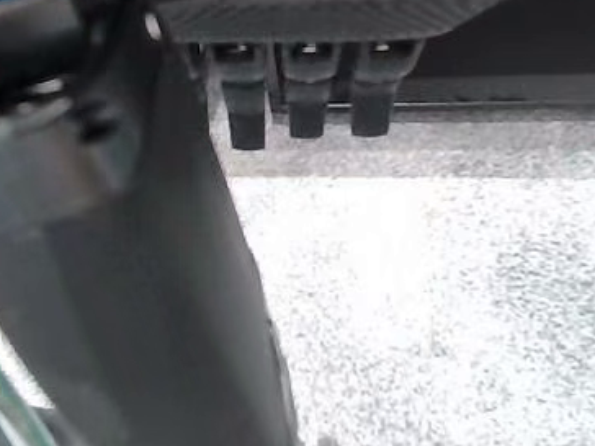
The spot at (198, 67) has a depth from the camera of 5in.
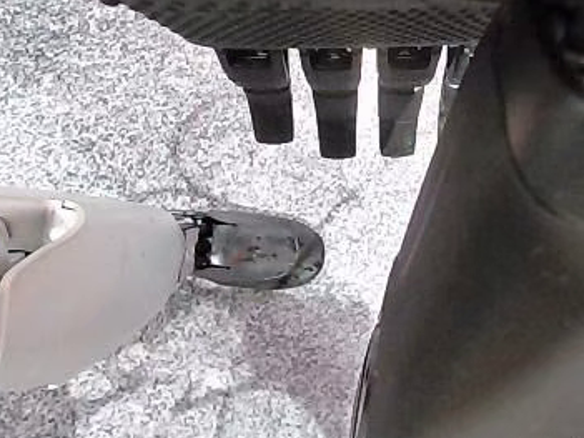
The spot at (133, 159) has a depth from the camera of 19in.
